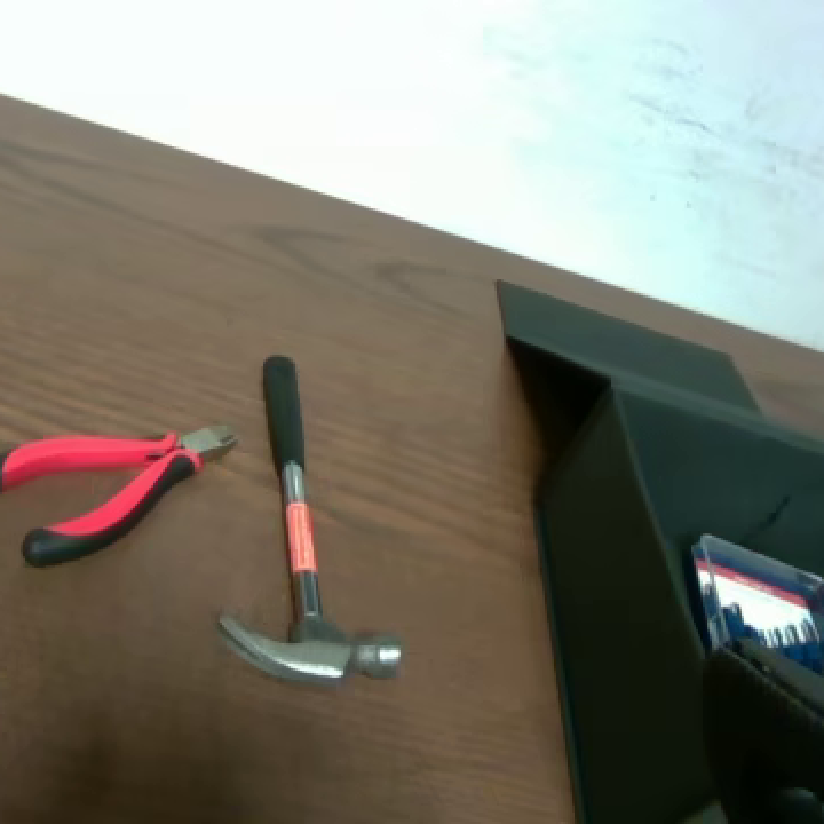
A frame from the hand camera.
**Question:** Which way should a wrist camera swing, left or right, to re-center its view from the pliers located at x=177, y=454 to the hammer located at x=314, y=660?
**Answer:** right

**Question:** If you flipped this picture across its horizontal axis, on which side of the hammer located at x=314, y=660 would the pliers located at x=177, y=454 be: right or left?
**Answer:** left

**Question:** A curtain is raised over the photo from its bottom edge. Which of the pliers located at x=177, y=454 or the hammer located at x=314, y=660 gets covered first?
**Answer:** the hammer

